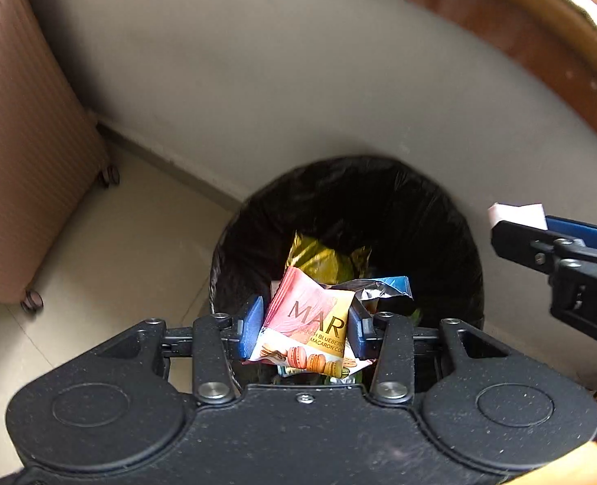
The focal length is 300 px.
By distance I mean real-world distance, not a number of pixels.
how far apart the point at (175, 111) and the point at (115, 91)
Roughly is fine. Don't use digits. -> Nineteen centimetres
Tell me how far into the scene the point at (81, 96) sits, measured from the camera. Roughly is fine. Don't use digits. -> Fifty-nine centimetres
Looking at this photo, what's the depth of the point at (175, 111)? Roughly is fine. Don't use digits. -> Forty-six centimetres
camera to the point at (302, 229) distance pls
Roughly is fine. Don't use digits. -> Thirty-nine centimetres
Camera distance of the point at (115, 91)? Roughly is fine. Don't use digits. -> Fifty centimetres
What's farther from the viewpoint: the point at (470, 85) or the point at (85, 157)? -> The point at (85, 157)
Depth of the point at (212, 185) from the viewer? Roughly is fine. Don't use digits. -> Sixty-four centimetres
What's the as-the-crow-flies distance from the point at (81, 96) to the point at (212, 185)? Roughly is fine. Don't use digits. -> Forty-seven centimetres
